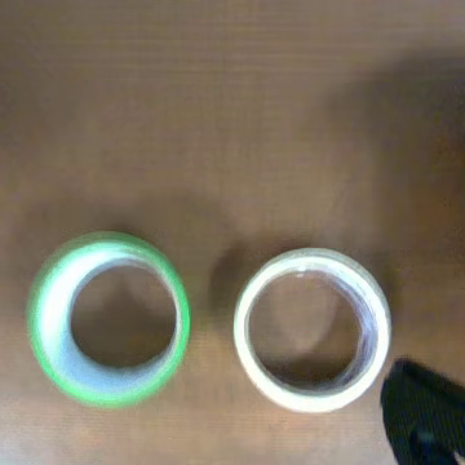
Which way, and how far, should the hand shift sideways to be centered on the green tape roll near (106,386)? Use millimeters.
46 mm to the left
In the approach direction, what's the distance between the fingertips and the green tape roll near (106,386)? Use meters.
Approximately 0.105 m
